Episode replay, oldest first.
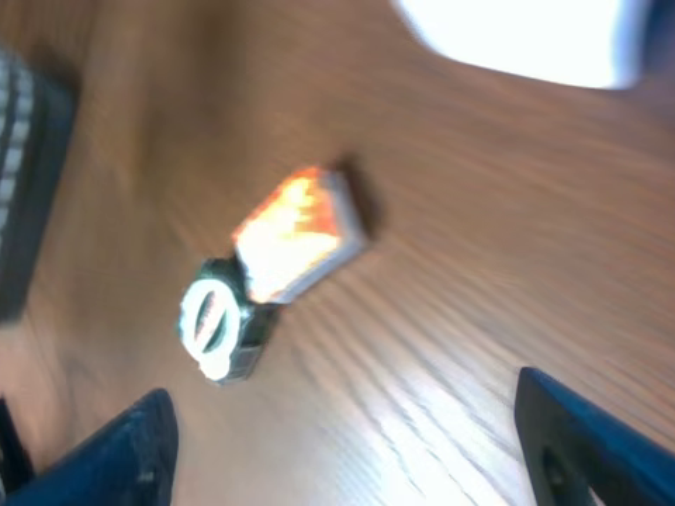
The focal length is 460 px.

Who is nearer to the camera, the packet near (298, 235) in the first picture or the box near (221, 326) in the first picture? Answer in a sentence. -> The packet is the nearer one.
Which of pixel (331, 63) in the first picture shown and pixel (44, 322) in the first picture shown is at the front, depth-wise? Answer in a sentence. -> Pixel (331, 63) in the first picture shown is nearer.
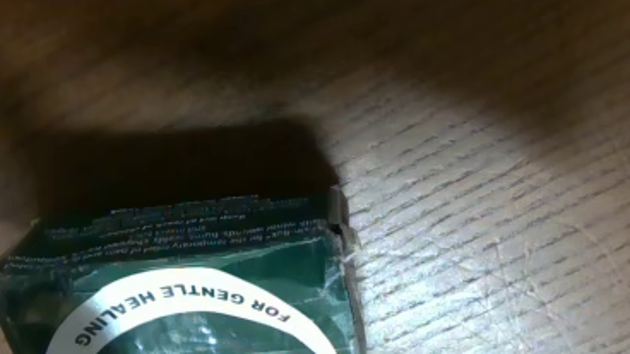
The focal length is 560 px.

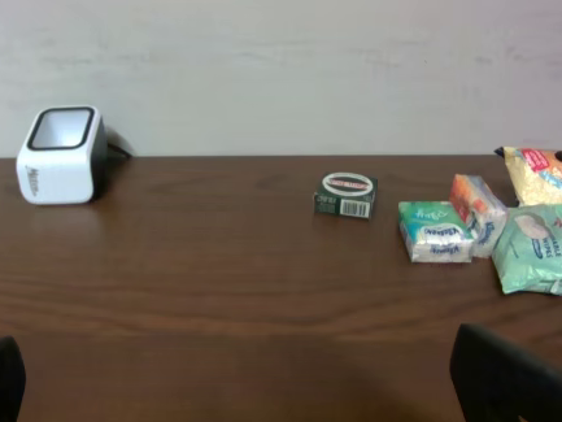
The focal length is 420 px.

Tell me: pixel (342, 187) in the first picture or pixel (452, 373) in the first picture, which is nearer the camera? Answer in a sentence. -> The closer one is pixel (452, 373) in the first picture.
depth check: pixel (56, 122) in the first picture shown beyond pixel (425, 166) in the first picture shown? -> Yes
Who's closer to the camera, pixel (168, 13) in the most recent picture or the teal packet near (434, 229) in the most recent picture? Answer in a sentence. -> The teal packet near (434, 229) in the most recent picture is in front.
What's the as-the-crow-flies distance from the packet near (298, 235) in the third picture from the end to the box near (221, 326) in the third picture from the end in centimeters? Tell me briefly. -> ~9.1 cm
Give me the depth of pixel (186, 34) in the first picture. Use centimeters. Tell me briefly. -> Roughly 38.8 cm.
